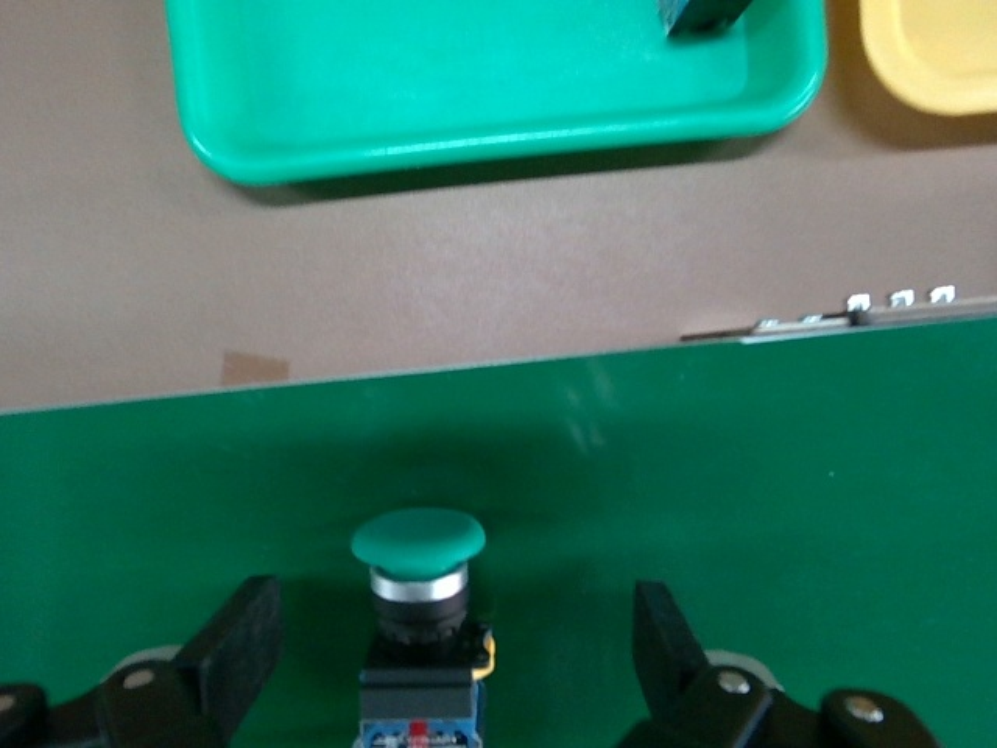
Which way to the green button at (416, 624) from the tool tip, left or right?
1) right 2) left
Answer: 2
